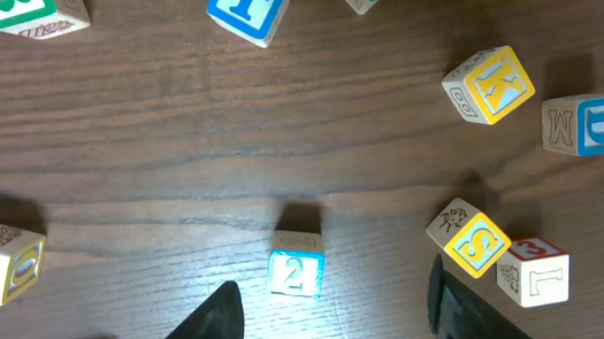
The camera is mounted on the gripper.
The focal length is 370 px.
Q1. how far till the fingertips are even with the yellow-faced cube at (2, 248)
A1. About 3.3 inches.

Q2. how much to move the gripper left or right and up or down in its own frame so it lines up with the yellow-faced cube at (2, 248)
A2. Left: 6.6 inches and down: 1.7 inches.

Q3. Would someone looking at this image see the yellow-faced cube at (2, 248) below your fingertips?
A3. No.

